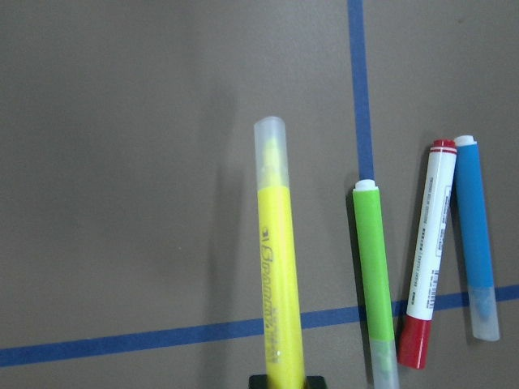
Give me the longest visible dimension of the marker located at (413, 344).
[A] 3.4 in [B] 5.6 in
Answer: [B]
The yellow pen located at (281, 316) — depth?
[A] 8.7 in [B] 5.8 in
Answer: [B]
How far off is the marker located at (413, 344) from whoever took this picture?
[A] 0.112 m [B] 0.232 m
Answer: [B]
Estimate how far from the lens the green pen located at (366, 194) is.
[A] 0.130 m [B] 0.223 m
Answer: [B]
